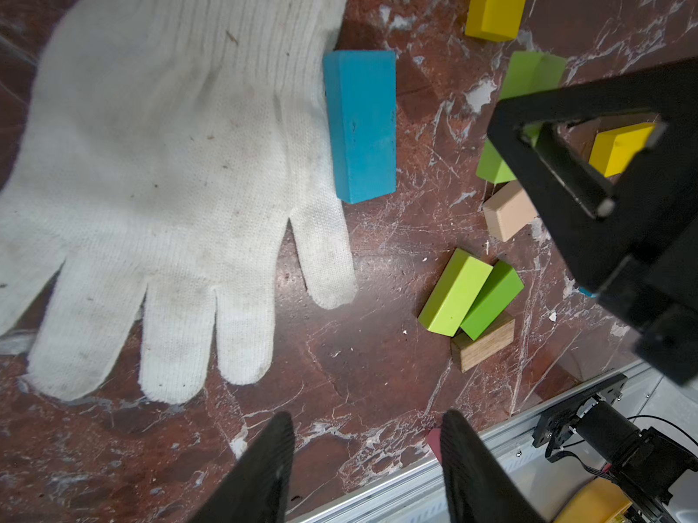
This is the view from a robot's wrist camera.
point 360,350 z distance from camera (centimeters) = 21.7
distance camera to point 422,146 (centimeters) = 16.7
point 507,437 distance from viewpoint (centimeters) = 38.6
